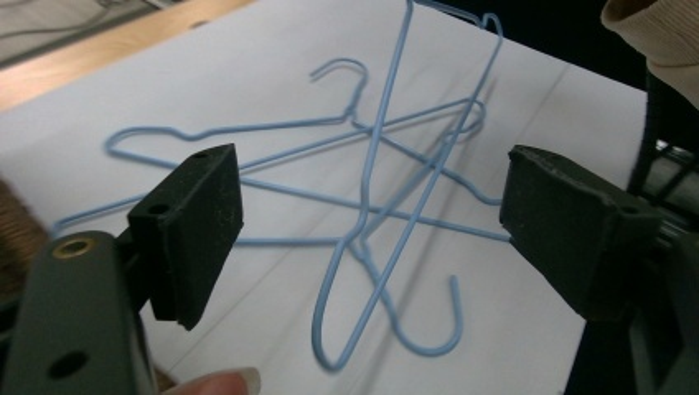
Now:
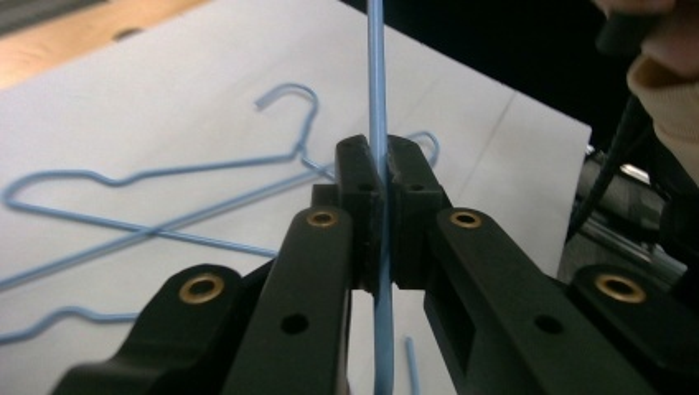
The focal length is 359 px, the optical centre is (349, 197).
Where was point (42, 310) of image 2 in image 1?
hidden
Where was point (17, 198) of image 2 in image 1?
[115, 146]
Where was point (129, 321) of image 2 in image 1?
hidden
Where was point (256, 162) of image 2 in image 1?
[310, 122]
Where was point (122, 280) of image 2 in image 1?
hidden
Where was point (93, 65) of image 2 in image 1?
[173, 46]
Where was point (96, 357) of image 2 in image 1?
hidden
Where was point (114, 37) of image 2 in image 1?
[190, 27]
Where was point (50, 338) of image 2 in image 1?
hidden
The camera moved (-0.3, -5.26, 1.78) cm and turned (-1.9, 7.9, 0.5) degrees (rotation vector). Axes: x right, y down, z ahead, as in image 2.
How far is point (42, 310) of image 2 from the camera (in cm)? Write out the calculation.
In image 1: hidden, so can't triangulate
Estimated depth: about 22.3 cm
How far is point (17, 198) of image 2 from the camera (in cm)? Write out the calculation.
In image 1: (115, 146)
Lens distortion: small
Corrected for the turn = (115, 146) rotated by (1.9, -7.9, -0.5) degrees = (35, 130)
Disparity in y = 130 - 198 = -68 px
Pixels from centre = 130 - 197 = -67 px
Depth = (focal length * move down - pixels from centre * move ahead) / disparity = (359 * (-5.26) - (-67) * 1.78) / (-68) = (-1888.34 - (-119.26)) / (-68) = -1769.08 / (-68) = 26.0 cm
